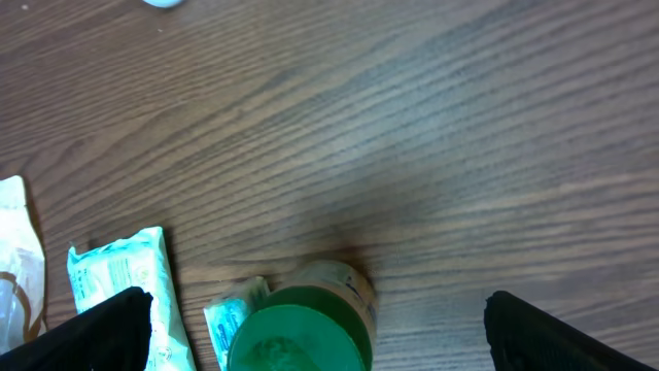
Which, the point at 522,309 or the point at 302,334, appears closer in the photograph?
the point at 522,309

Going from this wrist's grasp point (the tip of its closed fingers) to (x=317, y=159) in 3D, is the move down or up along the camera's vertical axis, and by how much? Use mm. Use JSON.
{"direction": "up", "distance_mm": 52}

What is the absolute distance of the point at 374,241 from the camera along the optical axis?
8.76 inches

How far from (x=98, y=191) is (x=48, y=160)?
0.055 m

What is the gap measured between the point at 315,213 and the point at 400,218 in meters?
0.057

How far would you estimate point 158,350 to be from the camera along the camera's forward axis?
23.3 centimetres

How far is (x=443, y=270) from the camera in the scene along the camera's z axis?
214mm

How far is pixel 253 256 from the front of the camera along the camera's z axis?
0.786 ft

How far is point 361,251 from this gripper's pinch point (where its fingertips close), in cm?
13.2

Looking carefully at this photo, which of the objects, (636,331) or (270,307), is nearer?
(270,307)

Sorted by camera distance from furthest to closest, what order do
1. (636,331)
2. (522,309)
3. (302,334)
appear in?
(636,331) > (302,334) > (522,309)

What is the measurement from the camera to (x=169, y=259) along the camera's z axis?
0.829 feet

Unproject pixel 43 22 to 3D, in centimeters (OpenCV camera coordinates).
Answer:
(-23.3, -13.3, 27.2)

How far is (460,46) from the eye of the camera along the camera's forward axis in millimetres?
209

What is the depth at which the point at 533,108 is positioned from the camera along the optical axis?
202mm

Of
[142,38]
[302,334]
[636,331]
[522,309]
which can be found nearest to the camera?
[522,309]

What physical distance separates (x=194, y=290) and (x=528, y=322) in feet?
0.760

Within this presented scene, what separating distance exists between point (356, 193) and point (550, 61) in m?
0.142

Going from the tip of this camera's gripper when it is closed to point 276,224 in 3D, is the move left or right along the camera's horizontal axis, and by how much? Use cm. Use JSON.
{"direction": "left", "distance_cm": 3.5}

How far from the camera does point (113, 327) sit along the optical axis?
0.257 feet

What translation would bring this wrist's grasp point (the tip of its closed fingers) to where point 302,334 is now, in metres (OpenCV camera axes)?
(-0.010, 0.031, 0.050)

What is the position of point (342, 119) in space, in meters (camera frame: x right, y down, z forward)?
(0.011, -0.043, 0.225)

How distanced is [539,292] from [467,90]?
13.2 cm

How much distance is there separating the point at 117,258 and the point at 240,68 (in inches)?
6.25

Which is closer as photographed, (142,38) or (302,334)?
(302,334)

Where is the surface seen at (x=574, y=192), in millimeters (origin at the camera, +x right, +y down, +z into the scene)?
(148, 5, 198)

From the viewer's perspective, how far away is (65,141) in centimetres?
27.0
